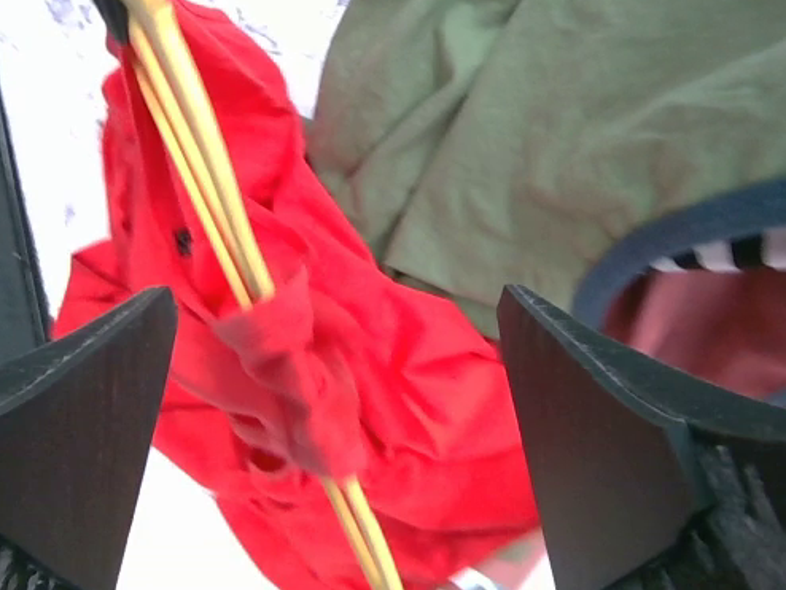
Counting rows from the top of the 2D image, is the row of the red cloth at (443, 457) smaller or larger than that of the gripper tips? Larger.
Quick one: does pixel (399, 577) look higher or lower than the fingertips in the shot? Lower.
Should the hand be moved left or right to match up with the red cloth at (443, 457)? Right.
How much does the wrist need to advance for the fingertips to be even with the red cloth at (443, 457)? 0.056 meters.
